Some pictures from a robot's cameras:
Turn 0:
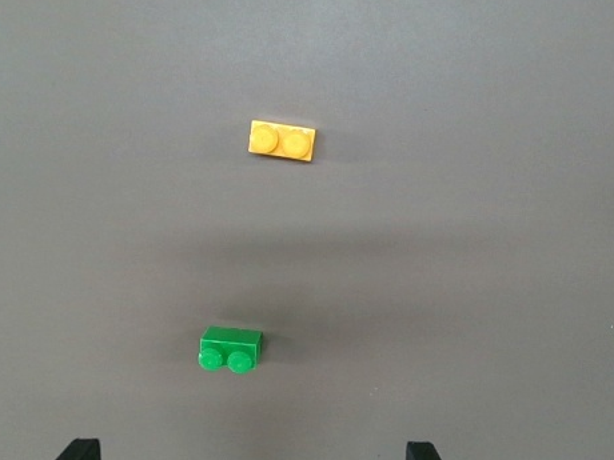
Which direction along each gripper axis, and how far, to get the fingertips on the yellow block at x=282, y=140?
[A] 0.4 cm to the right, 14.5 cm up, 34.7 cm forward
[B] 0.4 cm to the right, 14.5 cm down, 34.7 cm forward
A
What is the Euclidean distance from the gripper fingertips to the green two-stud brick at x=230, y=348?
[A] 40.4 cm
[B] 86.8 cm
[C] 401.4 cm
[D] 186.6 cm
A
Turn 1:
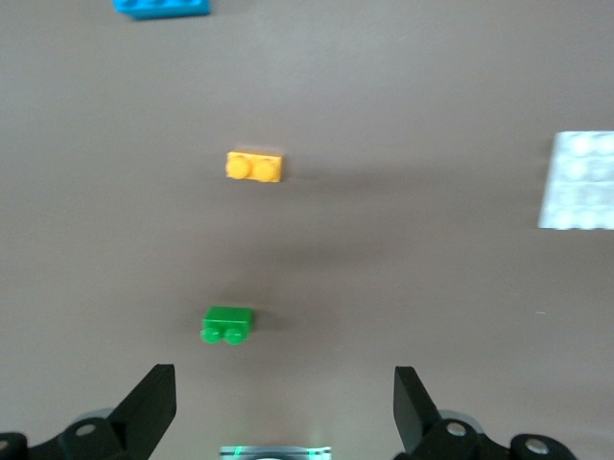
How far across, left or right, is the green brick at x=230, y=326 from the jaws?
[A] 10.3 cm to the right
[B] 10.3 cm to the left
B
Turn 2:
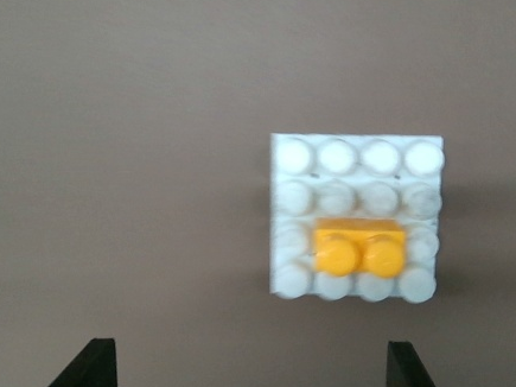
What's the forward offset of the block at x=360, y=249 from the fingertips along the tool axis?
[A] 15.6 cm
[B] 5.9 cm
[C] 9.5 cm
A
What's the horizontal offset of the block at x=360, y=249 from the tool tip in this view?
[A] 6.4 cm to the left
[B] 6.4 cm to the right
B
